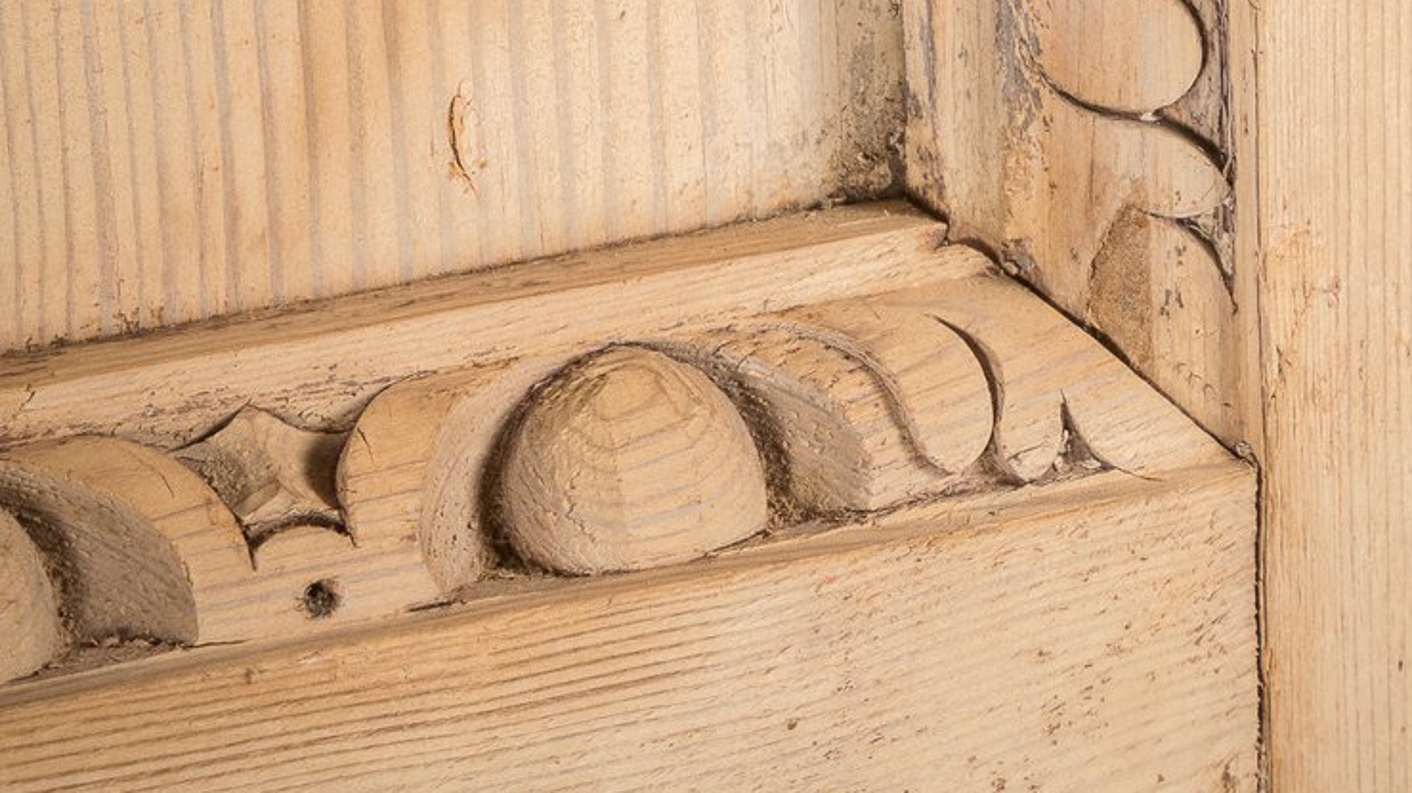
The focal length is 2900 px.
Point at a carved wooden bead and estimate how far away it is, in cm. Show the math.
Position in the image: (627, 467)
Edges: (499, 484), (755, 451)
Apparent size = sqrt((755 - 499)^2 + (484 - 451)^2) = 258 px
Physical size ≈ 2.0 cm
Depth = focal length * physical size / apparent size = 2900 * 2.0 / 258 = 22.5 cm
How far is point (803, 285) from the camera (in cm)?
23.8
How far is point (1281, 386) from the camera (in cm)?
24.0
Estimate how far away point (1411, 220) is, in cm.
24.3
